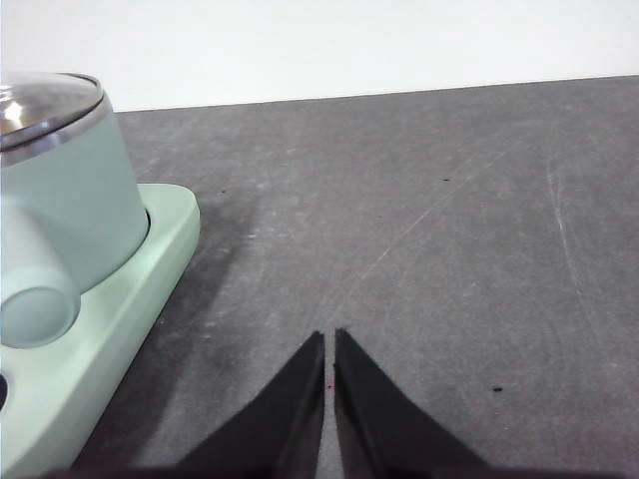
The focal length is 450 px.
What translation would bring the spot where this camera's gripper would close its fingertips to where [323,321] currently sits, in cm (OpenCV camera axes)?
(-0.3, 2.5, 17.2)

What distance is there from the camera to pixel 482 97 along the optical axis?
62.8 cm

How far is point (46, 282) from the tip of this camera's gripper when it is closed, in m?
0.11

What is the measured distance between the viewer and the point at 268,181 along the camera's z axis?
0.48 m

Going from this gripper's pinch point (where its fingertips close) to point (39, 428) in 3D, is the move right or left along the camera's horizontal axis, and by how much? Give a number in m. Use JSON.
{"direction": "left", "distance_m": 0.118}

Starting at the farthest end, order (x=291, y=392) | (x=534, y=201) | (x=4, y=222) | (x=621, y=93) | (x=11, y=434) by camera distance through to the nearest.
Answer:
(x=621, y=93), (x=534, y=201), (x=4, y=222), (x=11, y=434), (x=291, y=392)

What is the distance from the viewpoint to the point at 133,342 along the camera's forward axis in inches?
9.77

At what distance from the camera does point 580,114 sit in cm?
54.2

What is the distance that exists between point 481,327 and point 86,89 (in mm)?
274

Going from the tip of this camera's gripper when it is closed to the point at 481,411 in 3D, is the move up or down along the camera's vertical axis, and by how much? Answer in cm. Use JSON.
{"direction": "down", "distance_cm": 5.9}

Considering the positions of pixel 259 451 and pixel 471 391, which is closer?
pixel 259 451

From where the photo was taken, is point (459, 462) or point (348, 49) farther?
point (348, 49)

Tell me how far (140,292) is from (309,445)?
0.19m

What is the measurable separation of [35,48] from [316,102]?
44.1 cm

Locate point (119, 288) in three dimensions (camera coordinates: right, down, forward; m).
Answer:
(-0.116, 0.028, 0.252)

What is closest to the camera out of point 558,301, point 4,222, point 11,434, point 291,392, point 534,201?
point 291,392

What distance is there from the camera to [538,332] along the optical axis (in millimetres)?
270

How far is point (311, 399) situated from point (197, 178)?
0.44 meters

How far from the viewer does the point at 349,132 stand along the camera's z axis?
0.57 m

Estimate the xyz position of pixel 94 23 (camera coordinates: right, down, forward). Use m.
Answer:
(-0.344, -0.317, 0.665)

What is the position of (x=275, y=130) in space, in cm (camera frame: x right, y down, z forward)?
(-7.0, -14.4, 59.8)

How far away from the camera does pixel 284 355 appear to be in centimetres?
27.5

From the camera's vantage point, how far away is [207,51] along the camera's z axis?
674 mm

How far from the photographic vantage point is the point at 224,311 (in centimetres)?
31.2

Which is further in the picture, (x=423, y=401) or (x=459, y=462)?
(x=423, y=401)

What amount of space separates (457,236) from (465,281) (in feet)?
0.18

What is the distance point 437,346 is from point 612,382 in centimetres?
9.1
